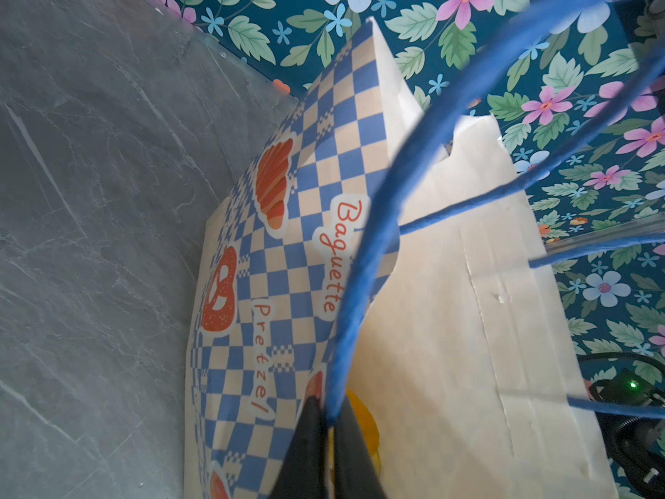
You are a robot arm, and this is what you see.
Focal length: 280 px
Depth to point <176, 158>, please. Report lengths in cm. It's about 33.9 cm away.
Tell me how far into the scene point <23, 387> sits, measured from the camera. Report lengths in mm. Its depth is about 221 mm.
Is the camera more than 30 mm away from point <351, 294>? Yep
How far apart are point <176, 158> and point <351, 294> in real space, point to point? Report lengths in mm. Approximately 343 mm.
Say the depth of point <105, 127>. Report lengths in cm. Approximately 30.4 cm.
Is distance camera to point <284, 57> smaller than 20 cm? Nope
